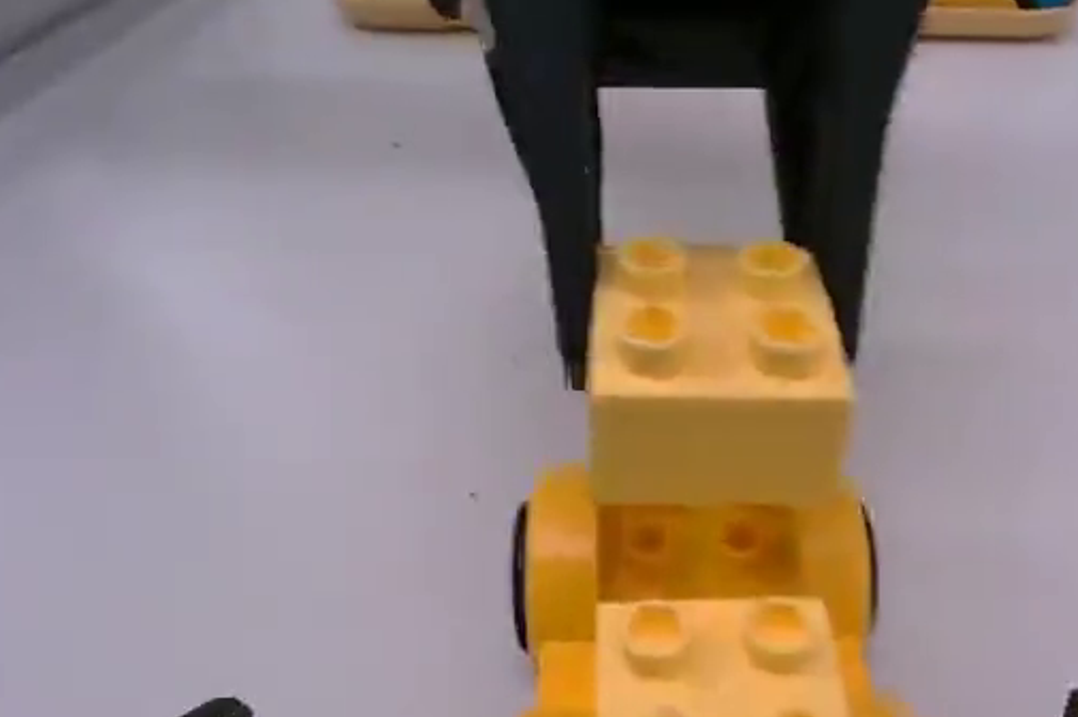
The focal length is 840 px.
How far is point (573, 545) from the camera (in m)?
0.135
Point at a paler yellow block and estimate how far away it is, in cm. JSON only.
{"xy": [718, 370], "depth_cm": 10.4}
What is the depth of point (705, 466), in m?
0.105
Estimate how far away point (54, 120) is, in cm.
33.0
